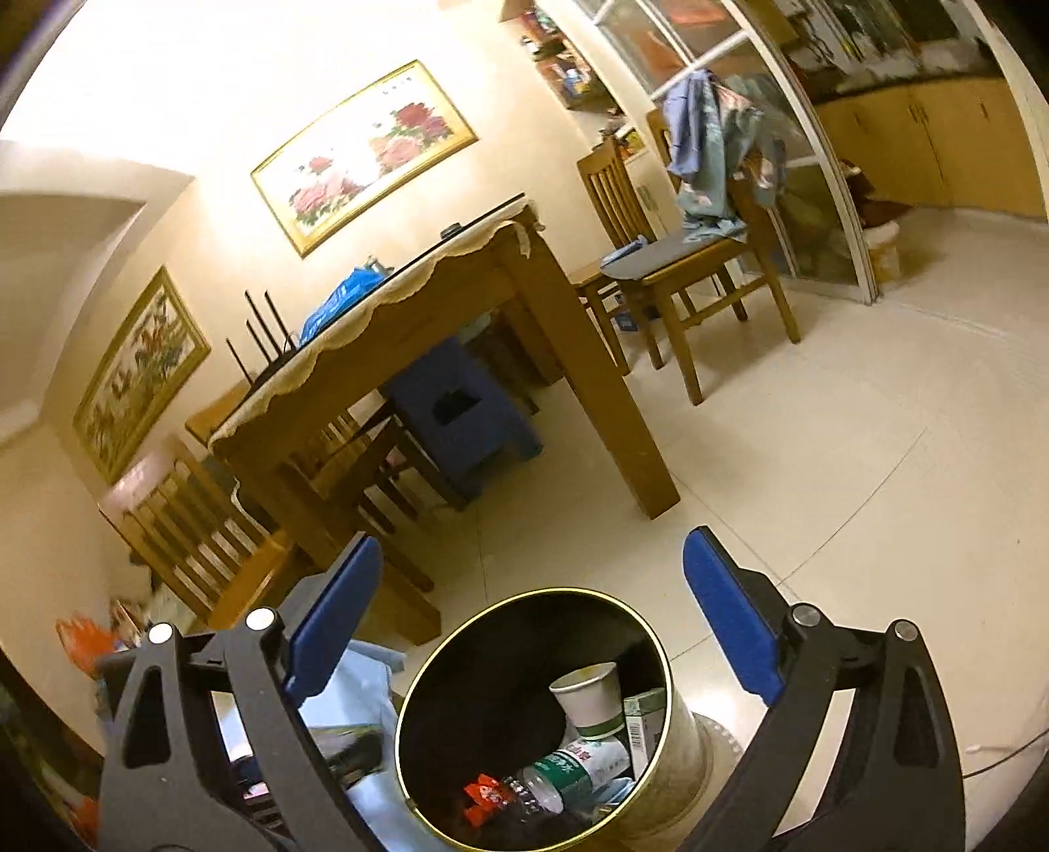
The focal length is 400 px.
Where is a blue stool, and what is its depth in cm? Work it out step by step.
Pixel: (446, 398)
Opposite edges: (423, 447), (501, 388)
Apparent span = √((501 - 423)² + (447 - 388)²) = 98 px
Actual span ≈ 35.1 cm
Distance from the camera = focal length · actual span / apparent span = 400 · 35.1 / 98 = 143.3 cm
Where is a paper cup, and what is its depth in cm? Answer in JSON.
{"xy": [588, 693], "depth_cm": 32.6}
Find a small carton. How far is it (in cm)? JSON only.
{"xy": [646, 711], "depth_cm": 31.1}
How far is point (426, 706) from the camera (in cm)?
30.1
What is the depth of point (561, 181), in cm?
199.4
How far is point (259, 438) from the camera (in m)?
0.703
